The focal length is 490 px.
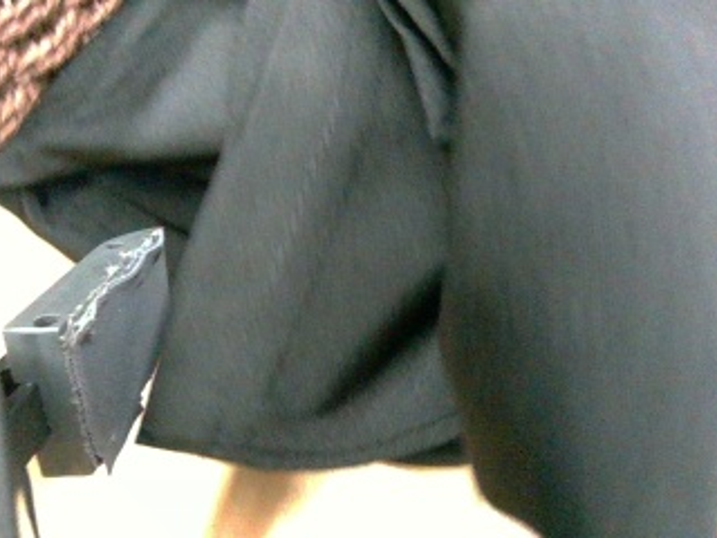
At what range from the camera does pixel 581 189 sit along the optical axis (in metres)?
0.066

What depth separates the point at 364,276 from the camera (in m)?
0.108

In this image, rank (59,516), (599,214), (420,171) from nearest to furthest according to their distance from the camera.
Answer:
1. (599,214)
2. (59,516)
3. (420,171)

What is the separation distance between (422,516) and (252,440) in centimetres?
3.8

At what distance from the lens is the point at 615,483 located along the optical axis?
65 mm

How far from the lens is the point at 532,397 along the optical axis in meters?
0.070

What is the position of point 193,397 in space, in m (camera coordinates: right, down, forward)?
(-0.034, 0.026, 0.097)

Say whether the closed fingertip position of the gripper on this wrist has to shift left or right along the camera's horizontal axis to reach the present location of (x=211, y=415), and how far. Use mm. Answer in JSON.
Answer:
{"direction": "left", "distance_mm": 33}

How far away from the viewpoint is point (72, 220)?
0.378 ft

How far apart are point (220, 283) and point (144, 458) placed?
0.124 ft

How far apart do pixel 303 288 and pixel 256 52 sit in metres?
0.057

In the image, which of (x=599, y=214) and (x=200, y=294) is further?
(x=200, y=294)

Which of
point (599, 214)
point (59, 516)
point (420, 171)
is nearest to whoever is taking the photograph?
point (599, 214)

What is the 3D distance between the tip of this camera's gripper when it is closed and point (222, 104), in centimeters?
5.4

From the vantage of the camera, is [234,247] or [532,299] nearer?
[532,299]

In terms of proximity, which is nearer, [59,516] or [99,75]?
[59,516]

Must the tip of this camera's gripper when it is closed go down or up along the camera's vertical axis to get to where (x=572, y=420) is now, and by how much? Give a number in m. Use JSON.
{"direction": "down", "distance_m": 0.018}

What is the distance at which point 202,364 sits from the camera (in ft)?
0.322

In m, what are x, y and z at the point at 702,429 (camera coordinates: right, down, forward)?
(0.043, 0.020, 0.063)

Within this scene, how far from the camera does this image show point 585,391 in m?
0.065

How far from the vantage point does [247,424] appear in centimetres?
10.0

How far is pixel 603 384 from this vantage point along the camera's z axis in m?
0.065

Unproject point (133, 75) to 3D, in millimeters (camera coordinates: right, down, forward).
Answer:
(-58, -50, 121)

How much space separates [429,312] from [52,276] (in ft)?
0.282

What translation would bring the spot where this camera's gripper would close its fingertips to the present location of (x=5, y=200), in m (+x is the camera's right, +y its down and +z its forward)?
(-0.089, -0.019, 0.000)

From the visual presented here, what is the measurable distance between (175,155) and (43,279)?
0.041 metres

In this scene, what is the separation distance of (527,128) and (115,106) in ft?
0.331
